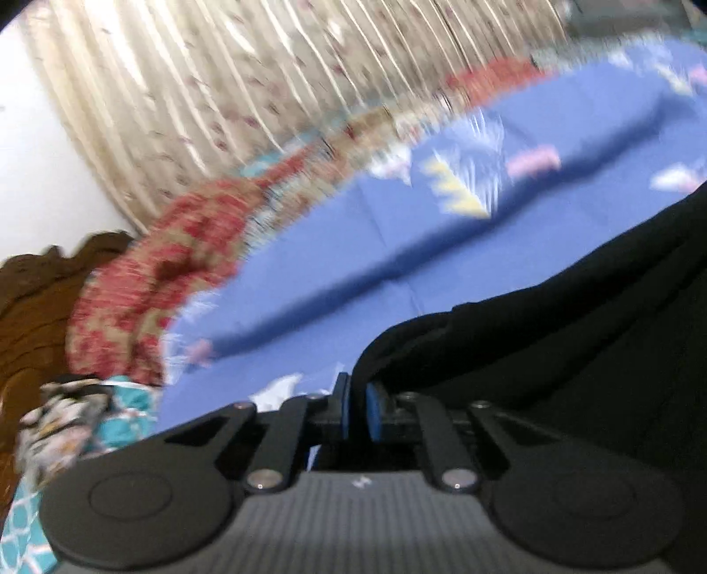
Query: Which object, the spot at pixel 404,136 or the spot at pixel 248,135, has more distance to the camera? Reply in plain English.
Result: For the spot at pixel 404,136 versus the spot at pixel 248,135, the deeper object is the spot at pixel 248,135.
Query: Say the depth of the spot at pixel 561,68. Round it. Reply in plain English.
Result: The camera sees the spot at pixel 561,68 at a depth of 51 cm.
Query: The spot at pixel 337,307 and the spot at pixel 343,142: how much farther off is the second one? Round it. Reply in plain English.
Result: From the camera, the spot at pixel 343,142 is more distant than the spot at pixel 337,307 by 38 cm.
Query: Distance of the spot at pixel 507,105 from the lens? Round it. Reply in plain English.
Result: Along the camera's viewing axis, the spot at pixel 507,105 is 42 cm out.
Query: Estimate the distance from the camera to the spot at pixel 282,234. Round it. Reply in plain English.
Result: The spot at pixel 282,234 is at a depth of 55 cm.
